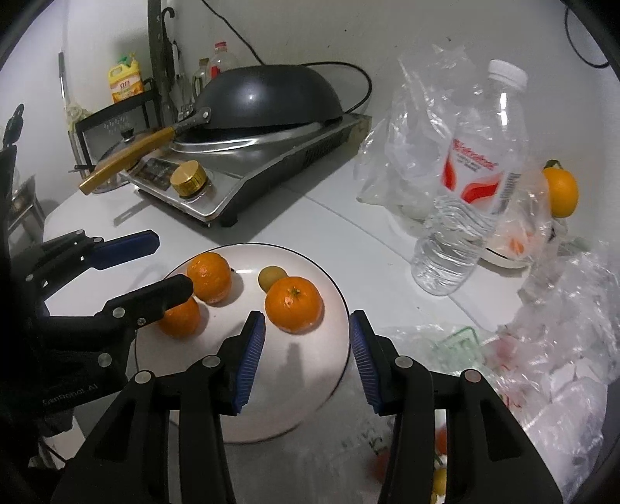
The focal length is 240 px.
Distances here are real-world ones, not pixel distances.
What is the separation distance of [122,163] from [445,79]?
43.5cm

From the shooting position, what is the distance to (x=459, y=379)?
0.06 meters

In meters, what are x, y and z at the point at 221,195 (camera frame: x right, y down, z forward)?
(-0.085, -0.058, 0.224)

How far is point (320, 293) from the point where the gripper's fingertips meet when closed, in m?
0.07

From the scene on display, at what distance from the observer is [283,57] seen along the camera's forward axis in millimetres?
466

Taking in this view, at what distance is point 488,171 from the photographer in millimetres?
124

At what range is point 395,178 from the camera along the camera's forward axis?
278 millimetres

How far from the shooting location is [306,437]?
0.13 metres

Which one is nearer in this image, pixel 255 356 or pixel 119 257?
pixel 255 356

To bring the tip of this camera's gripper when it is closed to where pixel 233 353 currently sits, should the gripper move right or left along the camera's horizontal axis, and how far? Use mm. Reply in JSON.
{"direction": "left", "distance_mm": 29}

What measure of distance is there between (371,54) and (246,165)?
15.85 inches

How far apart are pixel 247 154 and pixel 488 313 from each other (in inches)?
13.41

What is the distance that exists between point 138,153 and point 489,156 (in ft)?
1.39

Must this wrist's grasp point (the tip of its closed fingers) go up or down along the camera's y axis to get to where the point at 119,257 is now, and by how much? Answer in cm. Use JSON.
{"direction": "up", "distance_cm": 3.4}

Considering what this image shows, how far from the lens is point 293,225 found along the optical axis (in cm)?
29.9

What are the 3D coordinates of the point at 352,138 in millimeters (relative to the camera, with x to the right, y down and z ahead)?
(105, -262, 495)

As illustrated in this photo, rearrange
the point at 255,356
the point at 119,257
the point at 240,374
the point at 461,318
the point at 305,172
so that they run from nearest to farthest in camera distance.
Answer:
the point at 240,374 < the point at 255,356 < the point at 119,257 < the point at 461,318 < the point at 305,172

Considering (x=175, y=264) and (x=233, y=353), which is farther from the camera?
(x=175, y=264)

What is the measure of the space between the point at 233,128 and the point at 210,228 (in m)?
0.16

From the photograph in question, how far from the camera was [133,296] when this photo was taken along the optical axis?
9.6cm

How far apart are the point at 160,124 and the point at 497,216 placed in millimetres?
1110

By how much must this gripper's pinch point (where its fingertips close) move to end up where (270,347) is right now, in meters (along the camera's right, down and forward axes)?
(-0.030, 0.039, 0.051)

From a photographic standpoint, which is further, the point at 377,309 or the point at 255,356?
the point at 377,309

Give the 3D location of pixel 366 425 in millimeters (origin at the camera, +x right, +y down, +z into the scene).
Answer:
(44, 127, 139)

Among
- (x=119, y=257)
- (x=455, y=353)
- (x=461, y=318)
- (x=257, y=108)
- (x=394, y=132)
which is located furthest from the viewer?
(x=257, y=108)

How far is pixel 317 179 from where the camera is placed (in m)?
0.39

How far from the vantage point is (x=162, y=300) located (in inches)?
4.29
